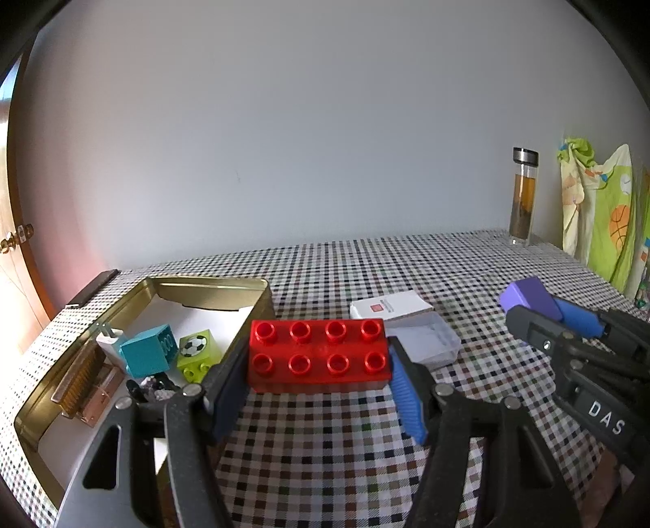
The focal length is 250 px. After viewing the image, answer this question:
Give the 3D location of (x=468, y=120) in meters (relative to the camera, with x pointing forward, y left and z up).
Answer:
(0.377, -0.319, 0.332)

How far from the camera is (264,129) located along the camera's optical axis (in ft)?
1.278

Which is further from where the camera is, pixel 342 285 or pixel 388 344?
pixel 342 285

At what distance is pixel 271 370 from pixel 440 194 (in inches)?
19.66

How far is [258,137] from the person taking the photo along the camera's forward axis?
1.296ft

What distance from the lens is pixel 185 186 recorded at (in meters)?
0.427

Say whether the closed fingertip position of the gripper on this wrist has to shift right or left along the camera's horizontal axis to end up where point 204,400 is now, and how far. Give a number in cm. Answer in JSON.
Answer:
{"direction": "left", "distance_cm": 3.7}

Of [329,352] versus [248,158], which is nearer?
[329,352]

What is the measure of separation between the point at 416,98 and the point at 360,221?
0.285 m

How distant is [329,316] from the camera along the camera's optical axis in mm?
274

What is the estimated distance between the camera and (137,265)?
0.491m

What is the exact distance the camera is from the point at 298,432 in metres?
0.152

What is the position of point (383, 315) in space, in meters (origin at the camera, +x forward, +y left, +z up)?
(0.226, -0.062, -0.035)

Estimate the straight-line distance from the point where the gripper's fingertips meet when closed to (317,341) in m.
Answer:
0.027

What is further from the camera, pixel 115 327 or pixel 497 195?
pixel 497 195

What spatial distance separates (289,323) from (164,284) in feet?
0.831

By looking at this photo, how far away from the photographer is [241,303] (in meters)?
0.276

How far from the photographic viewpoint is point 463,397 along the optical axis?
6.7 centimetres

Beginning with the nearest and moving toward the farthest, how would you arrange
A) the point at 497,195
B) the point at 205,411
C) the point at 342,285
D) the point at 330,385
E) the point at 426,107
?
1. the point at 205,411
2. the point at 330,385
3. the point at 342,285
4. the point at 426,107
5. the point at 497,195

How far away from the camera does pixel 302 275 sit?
365 millimetres

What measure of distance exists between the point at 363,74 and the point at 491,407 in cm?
50.7

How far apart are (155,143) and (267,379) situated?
20.83 inches

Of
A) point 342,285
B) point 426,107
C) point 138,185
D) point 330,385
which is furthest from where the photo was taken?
point 138,185

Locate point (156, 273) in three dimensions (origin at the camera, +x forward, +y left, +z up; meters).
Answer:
(0.427, 0.325, 0.007)

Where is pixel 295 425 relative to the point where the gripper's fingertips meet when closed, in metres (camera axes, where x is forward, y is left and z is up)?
(0.028, 0.016, -0.073)

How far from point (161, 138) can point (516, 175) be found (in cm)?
74.5

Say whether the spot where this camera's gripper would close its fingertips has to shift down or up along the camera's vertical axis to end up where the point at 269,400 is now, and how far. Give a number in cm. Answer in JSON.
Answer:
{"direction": "down", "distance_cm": 6.3}
